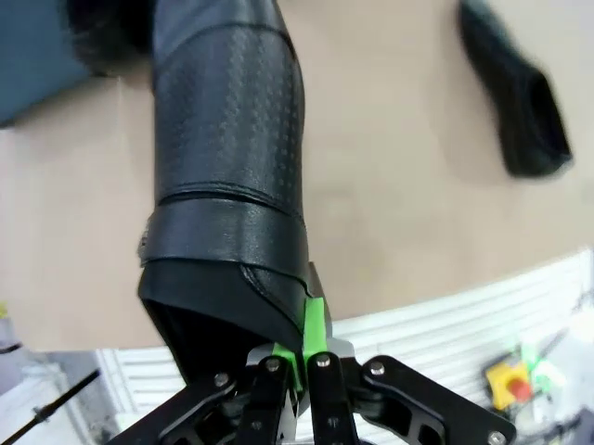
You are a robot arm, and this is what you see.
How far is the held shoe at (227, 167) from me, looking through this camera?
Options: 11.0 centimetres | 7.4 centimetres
11.0 centimetres
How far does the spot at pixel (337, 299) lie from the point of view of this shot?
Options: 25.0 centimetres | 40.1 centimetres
40.1 centimetres
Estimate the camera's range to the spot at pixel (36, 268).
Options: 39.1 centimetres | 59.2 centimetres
39.1 centimetres
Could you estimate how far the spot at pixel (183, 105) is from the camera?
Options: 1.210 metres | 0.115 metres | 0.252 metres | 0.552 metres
0.115 metres
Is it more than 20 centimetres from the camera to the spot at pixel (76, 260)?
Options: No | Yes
Yes
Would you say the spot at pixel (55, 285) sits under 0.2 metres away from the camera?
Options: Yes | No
No
